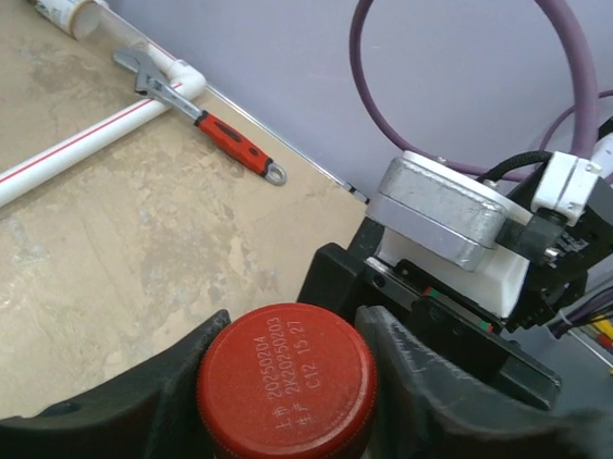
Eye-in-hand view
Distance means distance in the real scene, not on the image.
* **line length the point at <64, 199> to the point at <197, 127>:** 8.0 inches
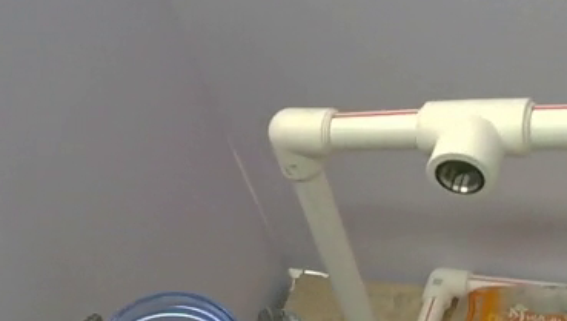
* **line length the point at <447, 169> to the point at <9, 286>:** 14.8 inches
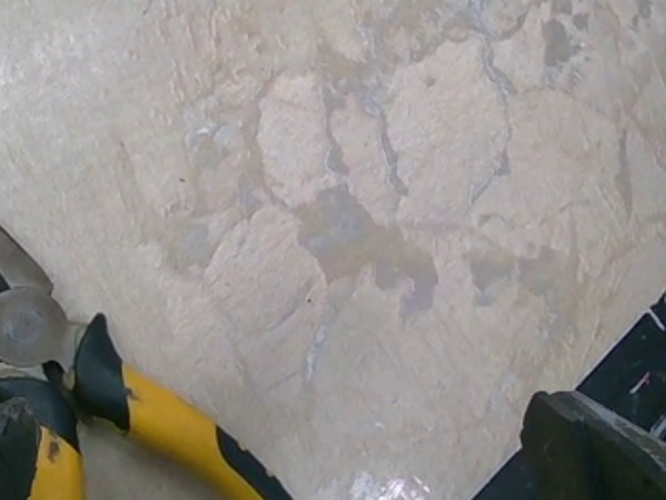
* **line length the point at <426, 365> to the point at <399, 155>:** 2.6 inches
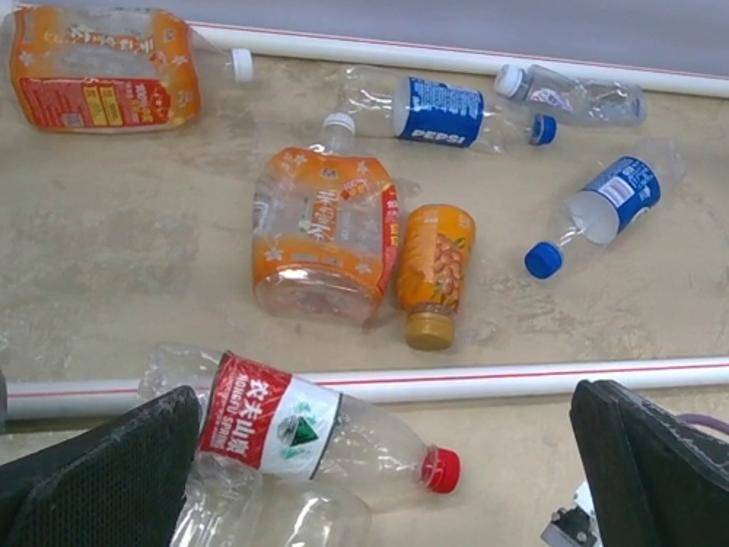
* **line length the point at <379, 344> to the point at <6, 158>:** 13.8 inches
